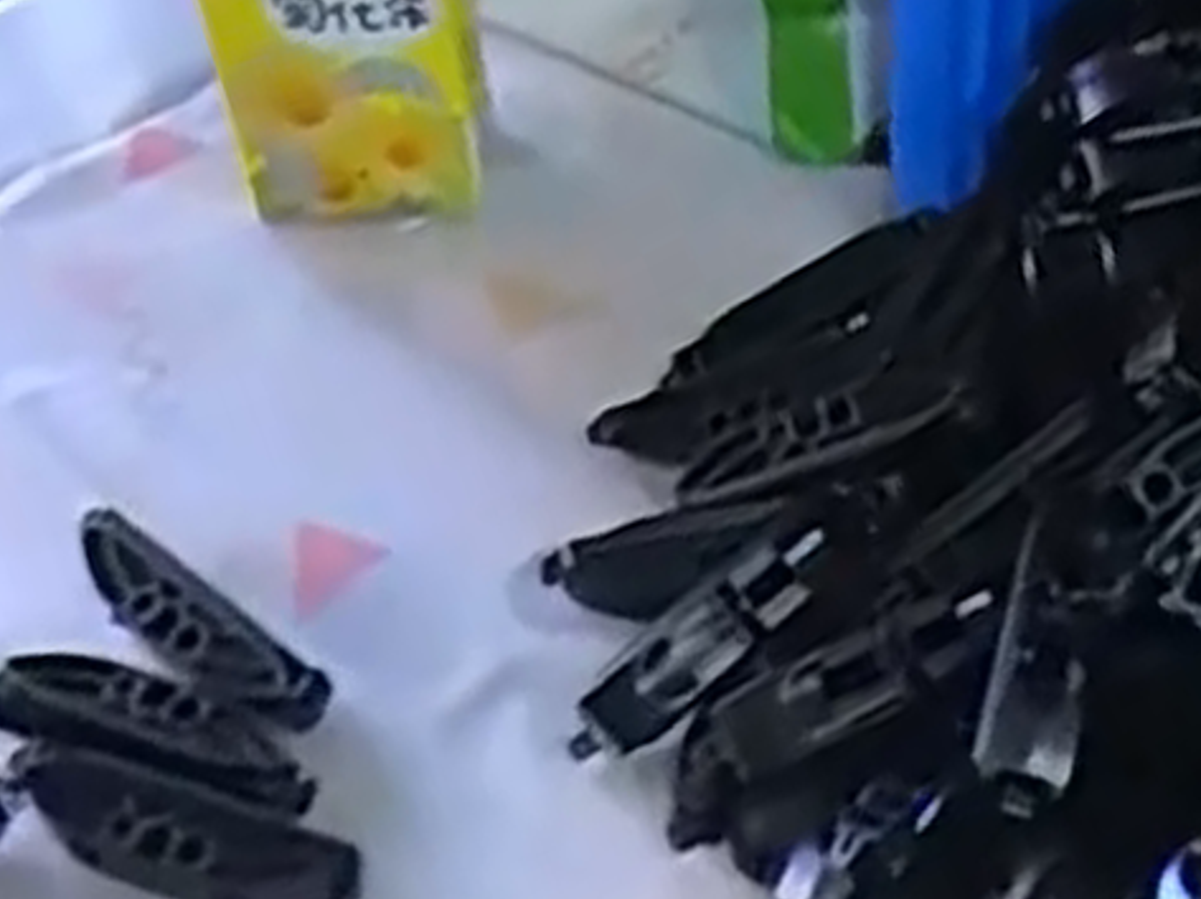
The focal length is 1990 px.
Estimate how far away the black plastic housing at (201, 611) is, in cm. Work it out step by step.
Opposite edges: (80, 526), (321, 719)
Real size ≈ 7.0 cm
Apparent size = √((321 - 80)² + (719 - 526)²) = 309 px
Distance from the camera = focal length × real size / apparent size = 1990 × 7.0 / 309 = 45.1 cm
